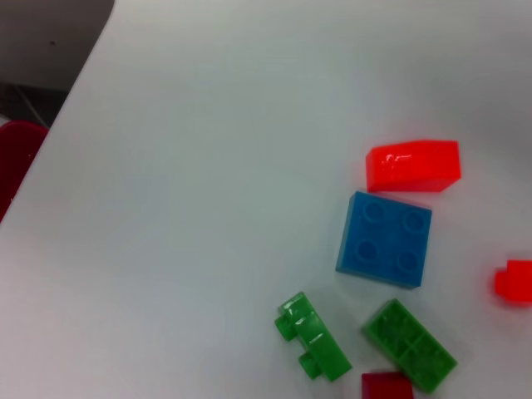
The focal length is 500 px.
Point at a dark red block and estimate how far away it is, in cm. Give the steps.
Pixel: (387, 386)
Endpoints: (362, 385), (411, 385)
Apparent size = 411 − 362 = 49 px
Physical size ≈ 1.7 cm
Distance = focal length × physical size ÷ apparent size = 500 × 1.7 ÷ 49 = 17.3 cm
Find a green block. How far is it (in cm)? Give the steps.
Pixel: (409, 345)
Endpoints: (393, 363), (426, 330)
Apparent size = √((426 − 393)² + (363 − 330)²) = 47 px
Physical size ≈ 1.7 cm
Distance = focal length × physical size ÷ apparent size = 500 × 1.7 ÷ 47 = 18.1 cm
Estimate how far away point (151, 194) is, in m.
0.198
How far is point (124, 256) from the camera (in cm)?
19.1
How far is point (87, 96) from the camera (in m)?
0.207
